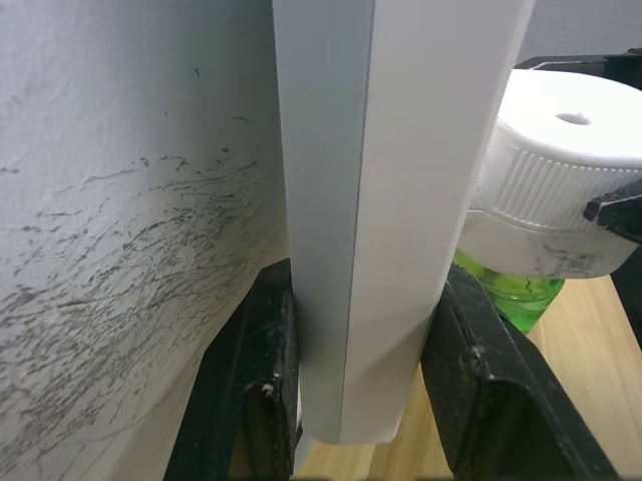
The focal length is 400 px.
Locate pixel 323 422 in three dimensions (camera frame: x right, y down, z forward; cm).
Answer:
(0.1, 4.6, 9.8)

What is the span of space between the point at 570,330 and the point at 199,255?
1.357 feet

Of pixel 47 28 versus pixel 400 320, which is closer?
pixel 47 28

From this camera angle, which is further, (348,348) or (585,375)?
(585,375)

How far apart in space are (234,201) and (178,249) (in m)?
0.019

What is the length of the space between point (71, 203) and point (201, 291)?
4.5 cm

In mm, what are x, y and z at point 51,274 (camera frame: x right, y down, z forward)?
(-42, 6, 62)

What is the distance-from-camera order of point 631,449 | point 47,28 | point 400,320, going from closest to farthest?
point 47,28 < point 400,320 < point 631,449

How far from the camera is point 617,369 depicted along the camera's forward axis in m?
0.350

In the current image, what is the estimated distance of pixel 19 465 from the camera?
0.069 metres

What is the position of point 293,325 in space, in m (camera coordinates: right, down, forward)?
(-0.005, 0.016, 0.073)

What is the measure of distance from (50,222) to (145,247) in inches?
0.79

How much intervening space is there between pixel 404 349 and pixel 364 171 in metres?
0.039

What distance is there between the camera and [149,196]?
0.244 ft

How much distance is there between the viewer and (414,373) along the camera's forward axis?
8.4 centimetres

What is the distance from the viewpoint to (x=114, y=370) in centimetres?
8.3

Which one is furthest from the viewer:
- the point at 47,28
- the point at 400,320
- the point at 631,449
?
the point at 631,449

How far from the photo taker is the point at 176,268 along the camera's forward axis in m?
0.089

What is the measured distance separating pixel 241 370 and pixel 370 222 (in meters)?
0.030

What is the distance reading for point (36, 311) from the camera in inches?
2.44

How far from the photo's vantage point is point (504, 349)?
60 mm

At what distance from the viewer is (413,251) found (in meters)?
0.062

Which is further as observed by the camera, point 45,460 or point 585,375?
point 585,375
